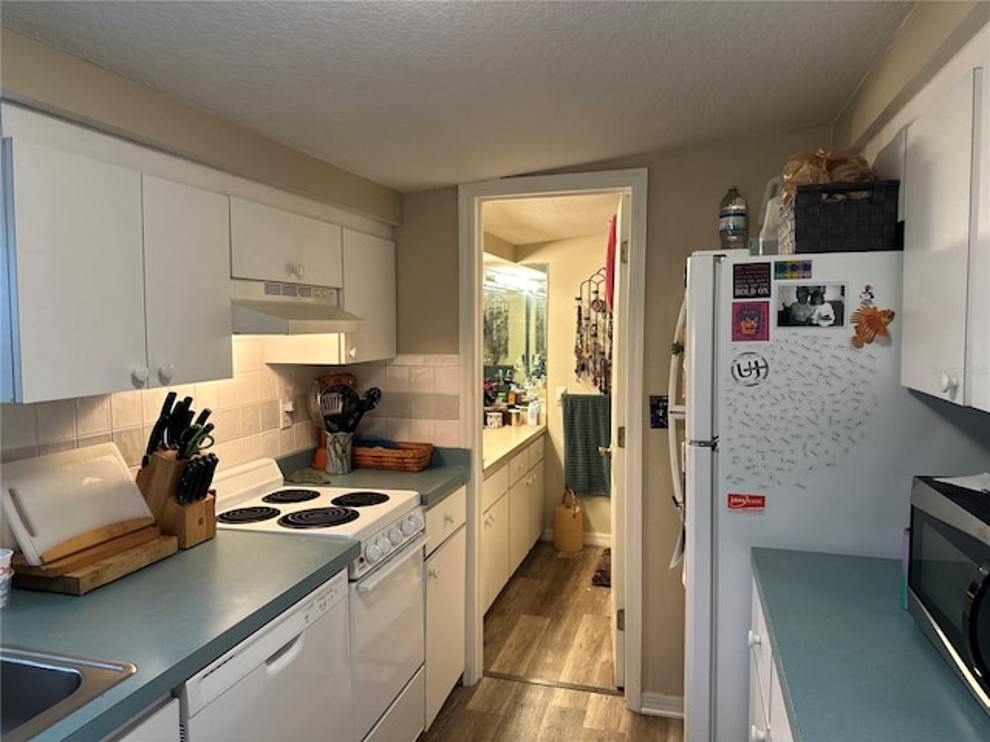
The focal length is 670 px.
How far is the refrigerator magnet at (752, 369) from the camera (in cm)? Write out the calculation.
Endpoints: (730, 369), (769, 369)
True size ≈ 10.4 cm
Size in the image = 769 - 730 = 39 px
Depth = focal length * true size / size in the image = 670 * 10.4 / 39 = 178.7 cm
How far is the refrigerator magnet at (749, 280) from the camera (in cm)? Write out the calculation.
Endpoints: (732, 280), (771, 280)
True size ≈ 10.3 cm
Size in the image = 771 - 732 = 39 px
Depth = focal length * true size / size in the image = 670 * 10.3 / 39 = 176.9 cm
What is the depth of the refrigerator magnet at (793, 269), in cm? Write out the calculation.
Endpoints: (773, 270), (812, 269)
True size ≈ 10.0 cm
Size in the image = sqrt((812 - 773)^2 + (270 - 269)^2) = 39 px
Depth = focal length * true size / size in the image = 670 * 10.0 / 39 = 171.8 cm
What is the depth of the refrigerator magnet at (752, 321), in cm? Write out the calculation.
Endpoints: (750, 301), (750, 341)
True size ≈ 10.8 cm
Size in the image = 341 - 301 = 40 px
Depth = focal length * true size / size in the image = 670 * 10.8 / 40 = 180.9 cm
